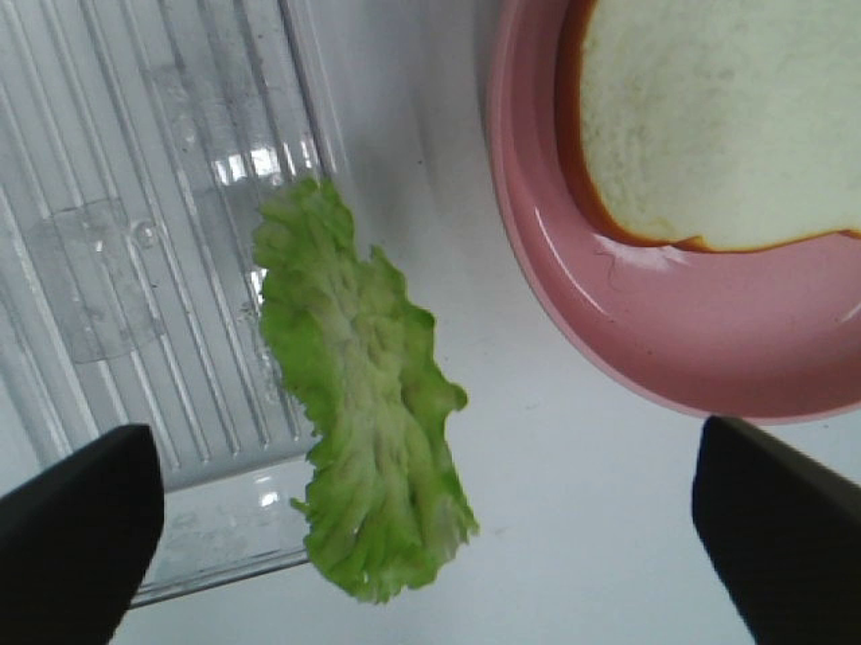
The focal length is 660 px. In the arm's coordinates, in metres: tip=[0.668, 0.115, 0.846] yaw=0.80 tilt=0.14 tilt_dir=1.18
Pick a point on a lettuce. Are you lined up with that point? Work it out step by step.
Lettuce: pixel (386, 511)
Where the gripper would land: (405, 379)
Error right in the image ≈ -0.006 m
Error up in the image ≈ -0.021 m
Image right, in the arm's axes = (cos(yaw), sin(yaw)) = (cos(0.80), sin(0.80)) = (0.697, 0.717)
Image up, in the arm's axes = (-sin(yaw), cos(yaw)) = (-0.717, 0.697)
Move = error right × image right + error up × image up = -0.006 × (0.697, 0.717) + (-0.021) × (-0.717, 0.697) = (0.011, -0.019) m
New position = tip + move = (0.668, 0.115) + (0.011, -0.019) = (0.679, 0.096) m
Distance to move = √(0.011² + (-0.019)²) = 0.022 m
Lined up (within 0.02 m)? 0.022 ≥ 0.02, so no
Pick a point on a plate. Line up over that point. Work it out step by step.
Plate: pixel (743, 335)
Where the gripper would land: (405, 379)
Error right in the image ≈ 0.134 m
Error up in the image ≈ -0.020 m, ignoring height (the point only appears above the landing spot because of the viewpoint)
Image right, in the arm's axes = (cos(yaw), sin(yaw)) = (cos(0.80), sin(0.80)) = (0.697, 0.717)
Image up, in the arm's axes = (-sin(yaw), cos(yaw)) = (-0.717, 0.697)
Move = error right × image right + error up × image up = 0.134 × (0.697, 0.717) + (-0.020) × (-0.717, 0.697) = (0.108, 0.082) m
New position = tip + move = (0.668, 0.115) + (0.108, 0.082) = (0.776, 0.197) m
Distance to move = √(0.108² + 0.082²) = 0.136 m
Already lined up (within 0.02 m)? 0.136 ≥ 0.02, so no
